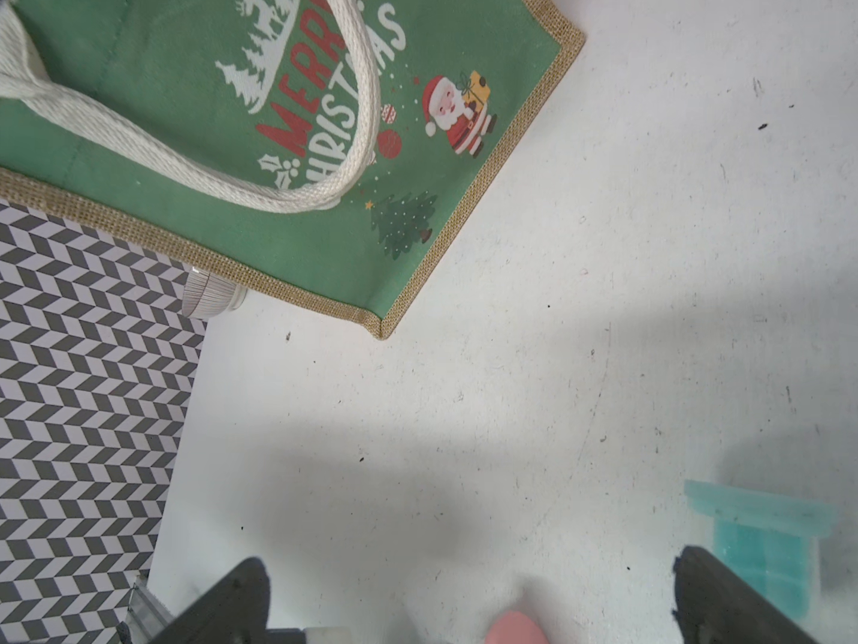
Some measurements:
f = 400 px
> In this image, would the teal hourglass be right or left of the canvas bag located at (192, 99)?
Right.
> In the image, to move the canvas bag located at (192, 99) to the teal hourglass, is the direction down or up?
Down.
